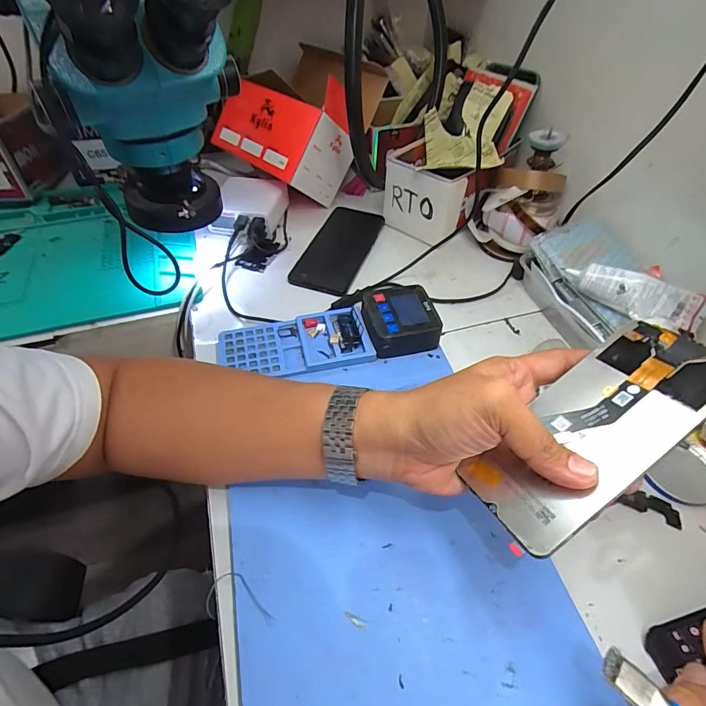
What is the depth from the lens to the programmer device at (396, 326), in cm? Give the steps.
Edges: (363, 321), (441, 321)
Actual span across the view ~ 8.1 cm
Span in the image = 441 - 363 = 78 px
Focal length ~ 410 px
Depth = focal length * actual span / span in the image = 410 * 8.1 / 78 = 42.6 cm
